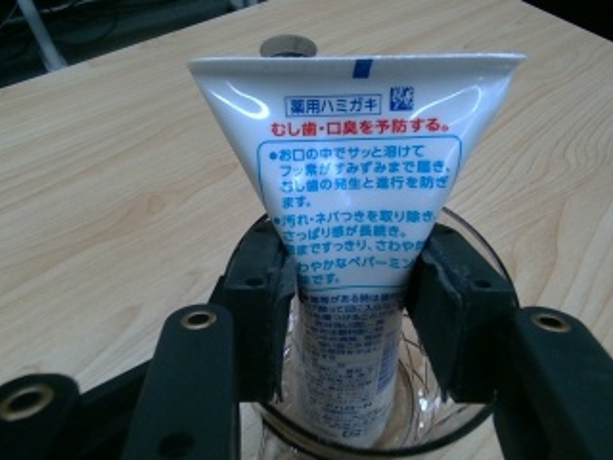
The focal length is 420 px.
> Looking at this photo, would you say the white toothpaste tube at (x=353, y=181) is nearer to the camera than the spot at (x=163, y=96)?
Yes.
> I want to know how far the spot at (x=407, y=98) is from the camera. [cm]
7.7 cm.
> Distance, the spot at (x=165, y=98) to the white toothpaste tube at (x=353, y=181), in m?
0.275 m.
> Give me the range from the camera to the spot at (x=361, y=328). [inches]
3.7 in.
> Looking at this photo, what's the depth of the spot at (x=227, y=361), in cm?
6.1 cm.
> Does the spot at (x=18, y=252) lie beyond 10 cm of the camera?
Yes.
